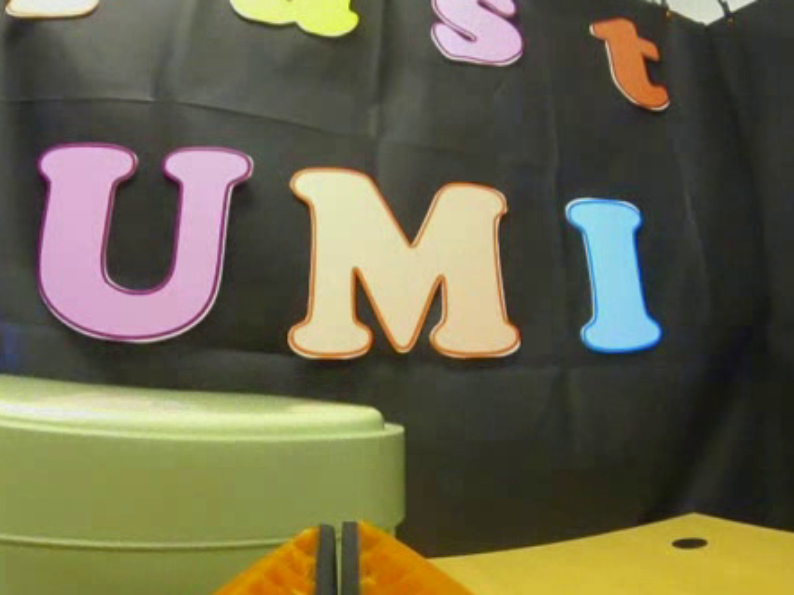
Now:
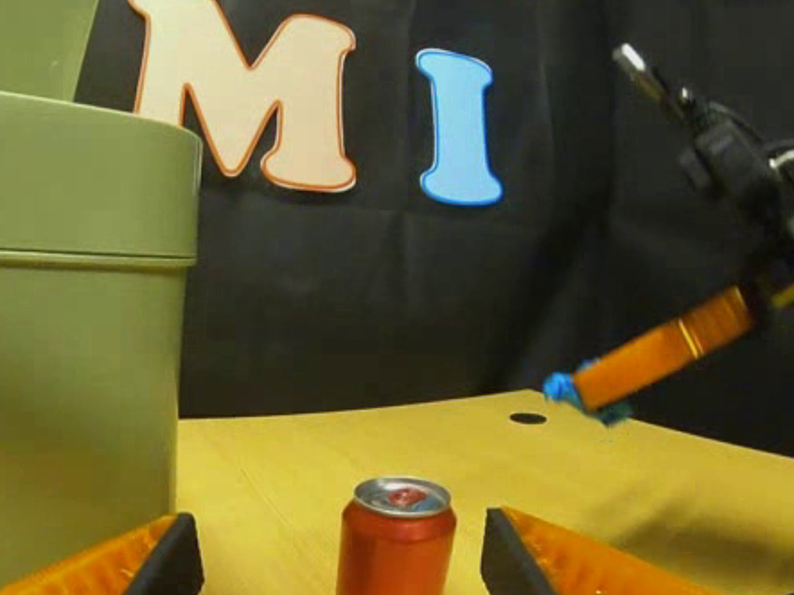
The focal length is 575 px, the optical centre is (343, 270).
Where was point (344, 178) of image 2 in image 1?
[508, 343]
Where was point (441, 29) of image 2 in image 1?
[584, 171]
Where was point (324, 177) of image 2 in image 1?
[490, 343]
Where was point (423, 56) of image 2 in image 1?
[572, 208]
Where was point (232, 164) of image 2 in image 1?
[403, 341]
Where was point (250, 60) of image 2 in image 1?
[410, 237]
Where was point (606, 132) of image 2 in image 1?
[756, 243]
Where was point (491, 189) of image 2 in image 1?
[650, 332]
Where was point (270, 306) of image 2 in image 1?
[448, 463]
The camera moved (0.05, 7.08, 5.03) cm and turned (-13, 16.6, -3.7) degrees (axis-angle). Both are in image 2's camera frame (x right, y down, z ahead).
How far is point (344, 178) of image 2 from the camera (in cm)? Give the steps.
In image 1: (508, 343)
Lens distortion: too large to triangulate
Depth by eye: about 77.8 cm
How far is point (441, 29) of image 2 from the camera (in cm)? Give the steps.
In image 1: (584, 171)
Lens distortion: too large to triangulate
Depth by eye: about 84.1 cm
